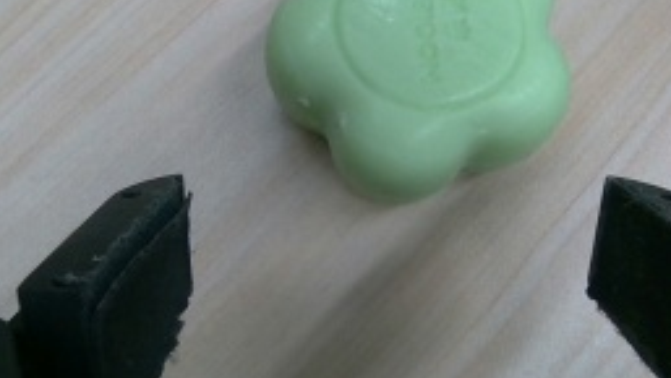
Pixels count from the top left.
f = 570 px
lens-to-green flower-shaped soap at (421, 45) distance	11.0 cm
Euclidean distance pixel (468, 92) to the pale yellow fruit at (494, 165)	Not visible
